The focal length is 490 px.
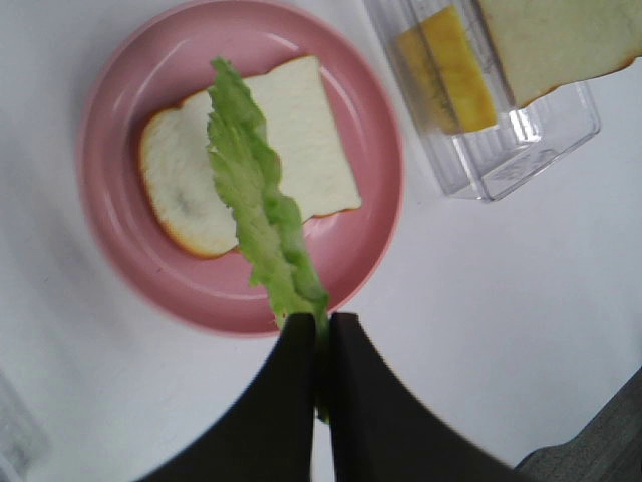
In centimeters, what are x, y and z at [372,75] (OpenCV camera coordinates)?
(3.6, -9.7, 33.6)

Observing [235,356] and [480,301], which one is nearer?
[235,356]

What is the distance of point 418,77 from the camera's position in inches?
14.12

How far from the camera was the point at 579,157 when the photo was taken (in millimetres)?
464

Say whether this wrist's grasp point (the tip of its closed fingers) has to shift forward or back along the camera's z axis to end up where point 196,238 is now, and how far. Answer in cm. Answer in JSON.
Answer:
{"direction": "forward", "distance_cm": 17.1}

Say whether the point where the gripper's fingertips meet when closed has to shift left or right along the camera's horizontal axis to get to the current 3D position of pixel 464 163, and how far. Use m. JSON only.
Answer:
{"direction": "right", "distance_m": 0.104}

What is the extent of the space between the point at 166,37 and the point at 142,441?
0.242 metres

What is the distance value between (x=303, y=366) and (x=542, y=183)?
1.347 feet

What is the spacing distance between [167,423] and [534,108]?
38.4 centimetres

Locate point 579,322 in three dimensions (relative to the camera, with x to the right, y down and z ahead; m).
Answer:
(0.239, 0.095, 0.459)

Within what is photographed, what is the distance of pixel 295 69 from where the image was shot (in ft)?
1.051

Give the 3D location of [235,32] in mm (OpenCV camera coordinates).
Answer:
(-53, -119, 317)

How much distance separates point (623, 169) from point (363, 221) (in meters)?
0.300

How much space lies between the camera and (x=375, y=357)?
0.094 m

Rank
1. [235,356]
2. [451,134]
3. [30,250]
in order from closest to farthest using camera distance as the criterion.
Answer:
[30,250] < [235,356] < [451,134]

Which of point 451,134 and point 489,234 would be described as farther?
point 489,234

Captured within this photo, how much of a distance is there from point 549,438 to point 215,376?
1.009 ft

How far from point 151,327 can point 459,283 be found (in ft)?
0.785

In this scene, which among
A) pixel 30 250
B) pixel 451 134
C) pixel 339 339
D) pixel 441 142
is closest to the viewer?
pixel 339 339

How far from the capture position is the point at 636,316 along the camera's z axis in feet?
1.611

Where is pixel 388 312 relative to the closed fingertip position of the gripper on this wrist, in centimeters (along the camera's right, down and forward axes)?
(5.3, 3.9, 25.5)

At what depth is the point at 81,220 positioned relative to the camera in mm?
293

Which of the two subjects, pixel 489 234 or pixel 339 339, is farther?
pixel 489 234

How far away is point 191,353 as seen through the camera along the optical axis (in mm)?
316

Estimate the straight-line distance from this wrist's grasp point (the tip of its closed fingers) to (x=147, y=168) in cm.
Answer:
19.7

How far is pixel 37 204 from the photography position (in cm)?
28.4

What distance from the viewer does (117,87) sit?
0.284 m
